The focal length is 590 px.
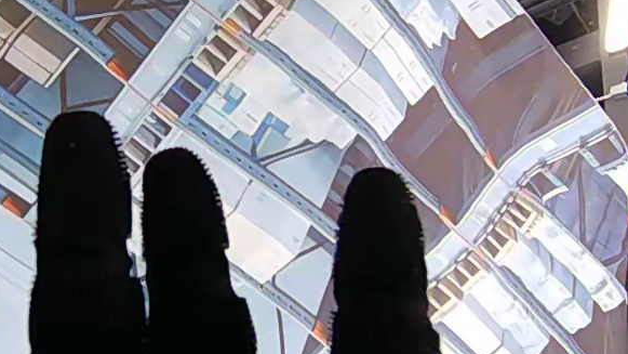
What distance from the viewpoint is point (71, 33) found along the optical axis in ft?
1.689

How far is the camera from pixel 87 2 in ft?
1.760

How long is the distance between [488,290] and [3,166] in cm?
65.1

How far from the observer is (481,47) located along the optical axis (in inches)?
43.31

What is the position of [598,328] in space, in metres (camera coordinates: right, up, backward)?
(0.435, -0.238, -1.029)

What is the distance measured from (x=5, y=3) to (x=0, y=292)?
25.5 centimetres

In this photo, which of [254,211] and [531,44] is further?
[531,44]

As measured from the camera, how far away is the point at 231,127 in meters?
0.610

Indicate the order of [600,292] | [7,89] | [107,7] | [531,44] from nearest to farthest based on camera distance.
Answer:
[7,89], [107,7], [600,292], [531,44]

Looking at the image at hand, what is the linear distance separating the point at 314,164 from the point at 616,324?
0.681 meters

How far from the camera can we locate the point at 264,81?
0.661 meters

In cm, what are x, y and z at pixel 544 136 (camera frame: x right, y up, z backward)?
(39.6, 7.2, -114.4)

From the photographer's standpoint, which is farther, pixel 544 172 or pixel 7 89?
pixel 544 172

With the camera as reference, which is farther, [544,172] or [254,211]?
[544,172]

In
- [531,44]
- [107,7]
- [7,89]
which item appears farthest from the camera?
[531,44]

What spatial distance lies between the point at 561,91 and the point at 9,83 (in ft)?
3.497

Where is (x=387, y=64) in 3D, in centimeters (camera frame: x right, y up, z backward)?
(9.2, 15.1, -82.2)

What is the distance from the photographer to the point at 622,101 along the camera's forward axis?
12.953 ft

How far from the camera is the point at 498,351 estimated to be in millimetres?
825

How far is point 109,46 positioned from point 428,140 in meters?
0.488

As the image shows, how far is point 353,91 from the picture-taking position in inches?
29.83

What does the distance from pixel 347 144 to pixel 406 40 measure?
239mm

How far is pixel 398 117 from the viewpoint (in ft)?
2.671
